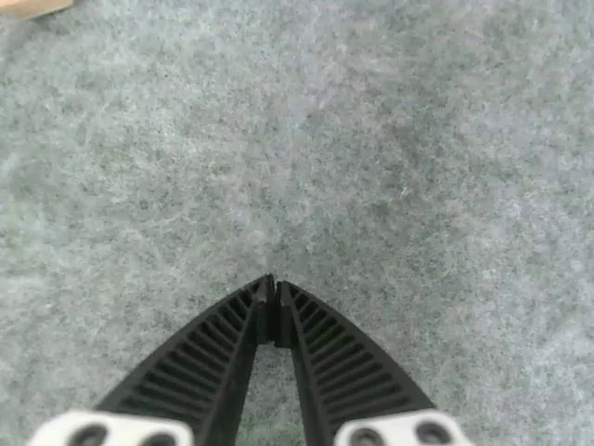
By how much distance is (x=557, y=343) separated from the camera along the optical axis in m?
0.13

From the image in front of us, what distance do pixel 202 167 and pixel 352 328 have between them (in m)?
0.07

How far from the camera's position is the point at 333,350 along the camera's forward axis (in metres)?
0.10

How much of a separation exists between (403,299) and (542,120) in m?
0.08

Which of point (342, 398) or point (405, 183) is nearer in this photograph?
point (342, 398)

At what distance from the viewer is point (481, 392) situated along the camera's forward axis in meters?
0.13

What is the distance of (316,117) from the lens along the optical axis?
13.9 cm

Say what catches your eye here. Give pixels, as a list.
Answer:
- tray (32, 8)

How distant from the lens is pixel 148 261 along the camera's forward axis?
0.429 ft

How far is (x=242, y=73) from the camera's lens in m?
0.14

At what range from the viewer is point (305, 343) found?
0.10 m

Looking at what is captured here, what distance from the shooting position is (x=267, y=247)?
13.3cm

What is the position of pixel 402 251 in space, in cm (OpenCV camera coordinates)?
(3.6, 1.1, 13.6)

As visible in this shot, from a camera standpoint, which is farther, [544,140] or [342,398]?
[544,140]

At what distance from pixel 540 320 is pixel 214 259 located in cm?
10.5

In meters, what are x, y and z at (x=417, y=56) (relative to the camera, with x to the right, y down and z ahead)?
(0.042, -0.055, 0.143)

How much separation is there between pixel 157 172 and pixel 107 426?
0.08 metres
